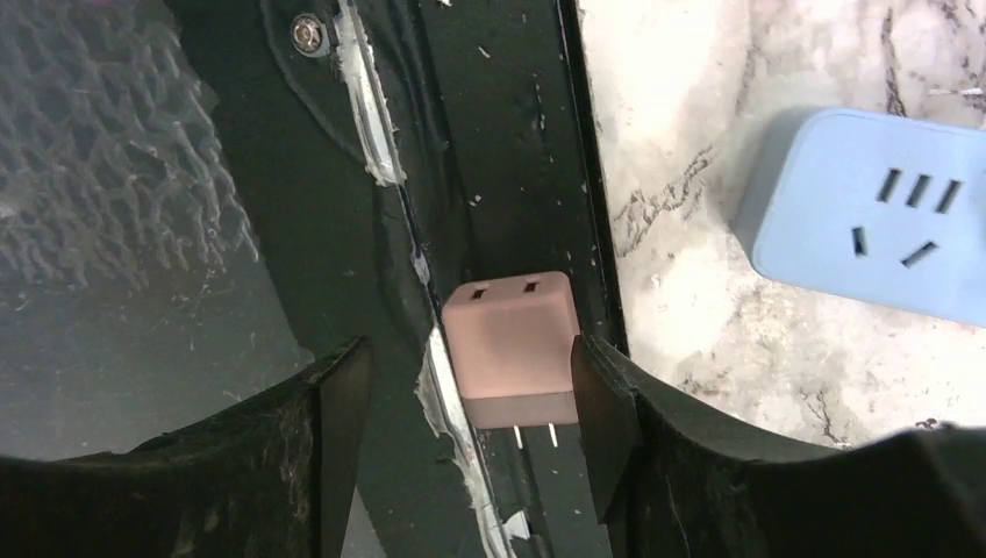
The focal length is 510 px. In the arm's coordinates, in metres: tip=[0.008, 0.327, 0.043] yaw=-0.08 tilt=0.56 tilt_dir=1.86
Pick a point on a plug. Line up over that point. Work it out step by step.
Plug: pixel (508, 316)
Where the gripper would land: (481, 330)
Offset right in the image ≈ 0.009 m
Offset up in the image ≈ 0.006 m
Image right, in the arm's axes = (cos(yaw), sin(yaw)) = (cos(-0.08), sin(-0.08)) = (0.997, -0.080)
Image up, in the arm's axes = (-sin(yaw), cos(yaw)) = (0.080, 0.997)
Move = offset right × image right + offset up × image up = 0.009 × (0.997, -0.080) + 0.006 × (0.080, 0.997) = (0.009, 0.005) m
Goal = tip + move = (0.008, 0.327) + (0.009, 0.005) = (0.017, 0.332) m
Distance to move = √(0.009² + 0.005²) = 0.010 m
Lined up before moving (within 0.02 m)? 0.010 < 0.02, so yes
